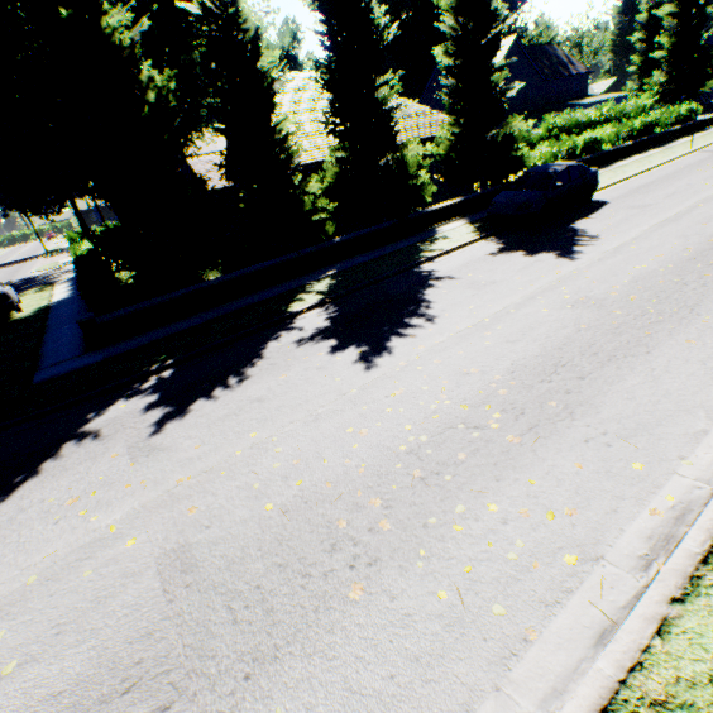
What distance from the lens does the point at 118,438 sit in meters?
6.87

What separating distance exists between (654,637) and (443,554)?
1.58 m

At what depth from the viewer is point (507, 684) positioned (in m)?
2.79

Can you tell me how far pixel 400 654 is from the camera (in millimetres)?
3098

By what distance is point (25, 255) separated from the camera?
2261 inches

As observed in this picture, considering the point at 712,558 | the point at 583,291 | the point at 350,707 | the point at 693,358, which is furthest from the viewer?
the point at 583,291

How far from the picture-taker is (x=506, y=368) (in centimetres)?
623

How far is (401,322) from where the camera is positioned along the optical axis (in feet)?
28.4

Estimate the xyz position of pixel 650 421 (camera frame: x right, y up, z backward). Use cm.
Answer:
(341, -75, -462)

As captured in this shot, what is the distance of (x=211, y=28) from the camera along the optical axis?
1271 cm

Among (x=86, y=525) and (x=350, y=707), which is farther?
(x=86, y=525)

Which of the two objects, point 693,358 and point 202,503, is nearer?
point 202,503

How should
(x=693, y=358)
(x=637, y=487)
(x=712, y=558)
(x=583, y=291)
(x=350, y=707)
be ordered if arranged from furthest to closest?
(x=583, y=291) > (x=693, y=358) > (x=637, y=487) > (x=712, y=558) > (x=350, y=707)

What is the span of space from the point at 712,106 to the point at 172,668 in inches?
2630

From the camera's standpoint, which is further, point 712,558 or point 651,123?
point 651,123

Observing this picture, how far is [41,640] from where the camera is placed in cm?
385

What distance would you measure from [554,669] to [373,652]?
128cm

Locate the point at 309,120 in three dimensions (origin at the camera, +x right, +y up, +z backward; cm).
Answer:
(-219, 1103, -1871)

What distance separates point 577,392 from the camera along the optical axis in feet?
17.6

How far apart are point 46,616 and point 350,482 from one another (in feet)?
10.6

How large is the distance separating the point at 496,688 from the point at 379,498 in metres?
1.95

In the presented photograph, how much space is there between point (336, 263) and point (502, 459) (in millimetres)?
11060

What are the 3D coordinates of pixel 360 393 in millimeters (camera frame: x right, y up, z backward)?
(79, -589, -6472)
